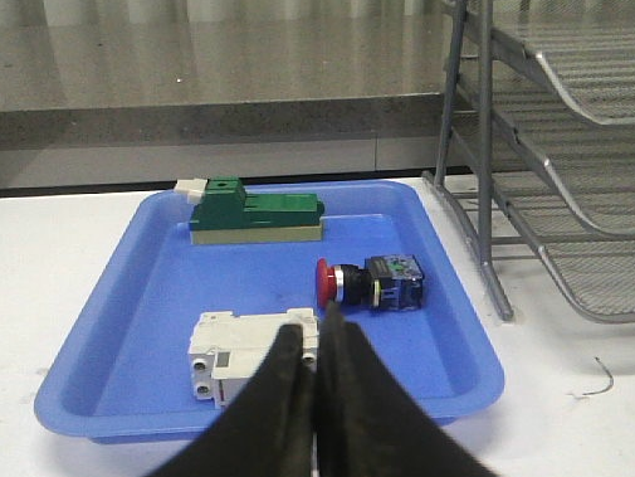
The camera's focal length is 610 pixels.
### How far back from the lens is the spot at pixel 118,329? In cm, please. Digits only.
43.3

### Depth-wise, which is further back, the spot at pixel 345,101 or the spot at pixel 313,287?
spot at pixel 345,101

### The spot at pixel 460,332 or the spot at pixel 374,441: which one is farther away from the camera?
spot at pixel 460,332

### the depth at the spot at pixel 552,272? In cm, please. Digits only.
39.0

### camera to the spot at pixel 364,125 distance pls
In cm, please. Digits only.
67.6

